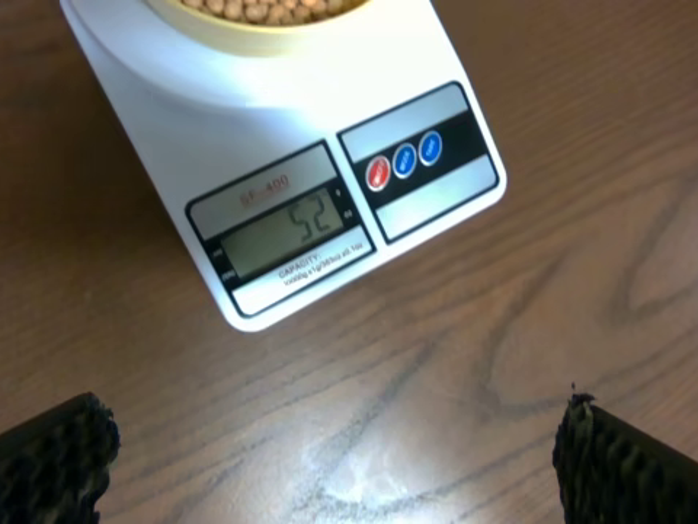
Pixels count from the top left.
What's the z-distance of the pale yellow bowl at (240,38) from the camera?

15.6 centimetres, roughly.

How much approach distance remains between the fingertips and the white scale at (317,153)?

Roughly 13.6 centimetres.

Along the approach axis only, how far from the fingertips to the display at (275,237)?

The display at (275,237): 11.7 centimetres.

Exercise: find the lateral displacement from the fingertips to the display at (275,237).

2.9 centimetres left, more or less.

Gripper pointing at the white scale at (317,153) with under 1 centimetre of offset from its axis?

No

Do we move right or left to line up with the pale yellow bowl at (240,38)?

Pretty sure it's left.

